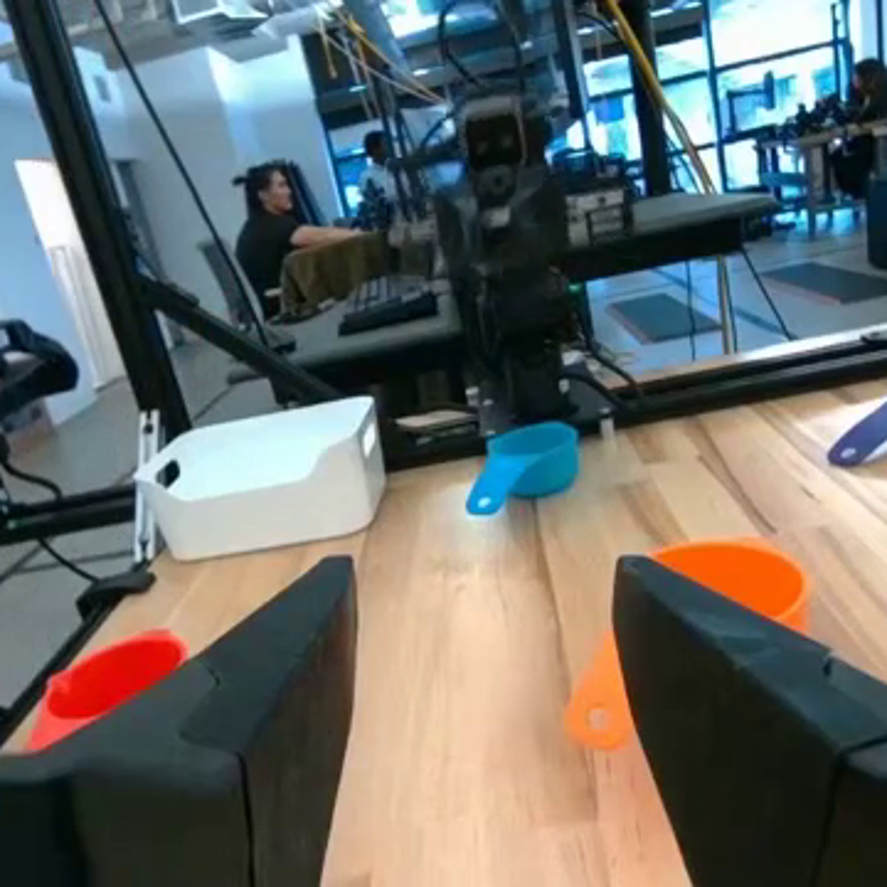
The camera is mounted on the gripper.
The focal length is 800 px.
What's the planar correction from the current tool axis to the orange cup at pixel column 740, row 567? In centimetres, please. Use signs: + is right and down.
(14.6, 13.5)
